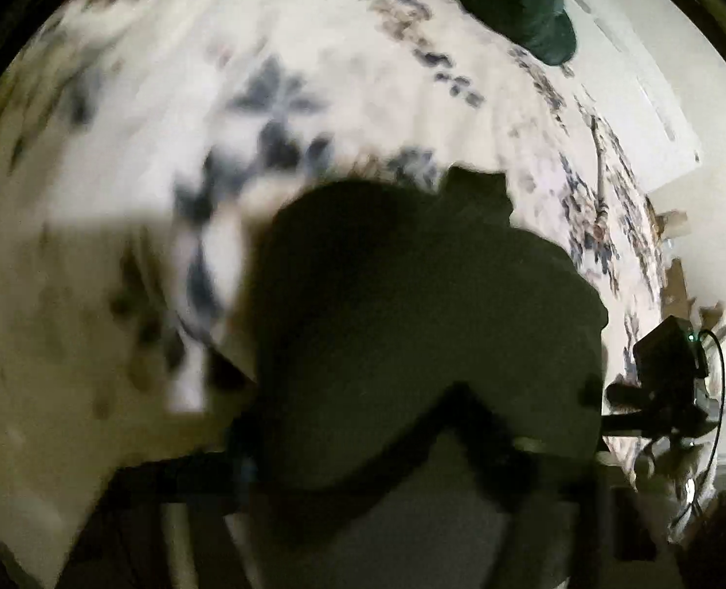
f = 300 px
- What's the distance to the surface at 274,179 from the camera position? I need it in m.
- The depth is 0.11 m.
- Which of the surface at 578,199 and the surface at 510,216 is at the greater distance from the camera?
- I think the surface at 578,199.
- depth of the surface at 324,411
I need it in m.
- That's 0.09 m.
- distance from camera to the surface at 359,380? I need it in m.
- It's roughly 0.09 m from the lens.
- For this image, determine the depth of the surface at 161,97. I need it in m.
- I'd estimate 0.09 m.
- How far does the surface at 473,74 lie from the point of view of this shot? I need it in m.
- Approximately 0.22 m.
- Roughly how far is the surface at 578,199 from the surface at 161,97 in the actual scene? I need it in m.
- roughly 0.40 m
